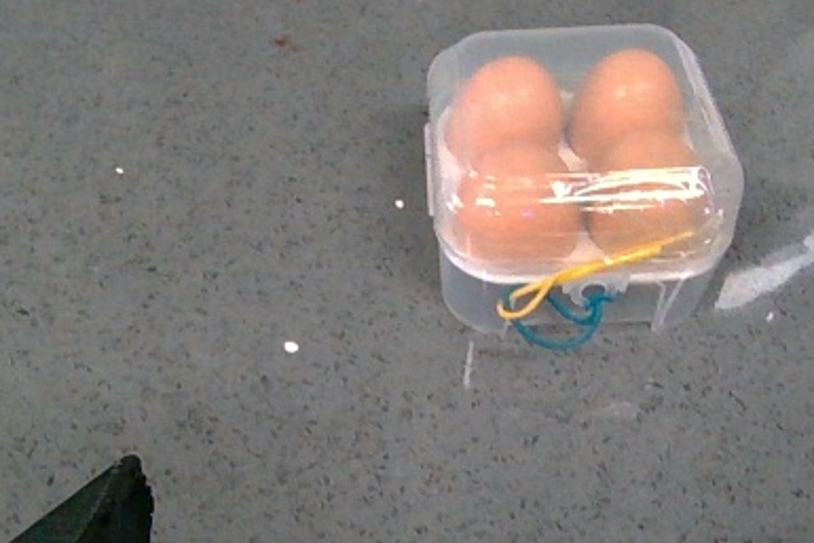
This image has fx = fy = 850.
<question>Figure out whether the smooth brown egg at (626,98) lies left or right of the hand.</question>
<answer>right</answer>
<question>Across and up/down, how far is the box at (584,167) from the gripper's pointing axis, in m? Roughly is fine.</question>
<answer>right: 0.05 metres, down: 0.03 metres</answer>
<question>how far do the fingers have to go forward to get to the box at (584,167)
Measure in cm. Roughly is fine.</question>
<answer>19 centimetres</answer>
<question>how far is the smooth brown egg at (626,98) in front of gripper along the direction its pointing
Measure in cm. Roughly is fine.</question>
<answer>21 centimetres</answer>
